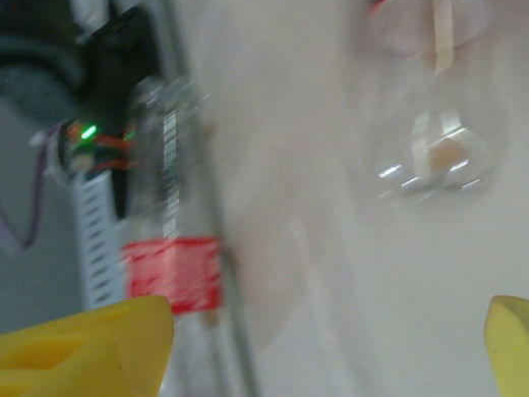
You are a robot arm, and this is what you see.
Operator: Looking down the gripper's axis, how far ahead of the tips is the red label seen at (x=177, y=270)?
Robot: About 0.126 m
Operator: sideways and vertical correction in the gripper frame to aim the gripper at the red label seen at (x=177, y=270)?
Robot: Left: 0.094 m, down: 0.094 m
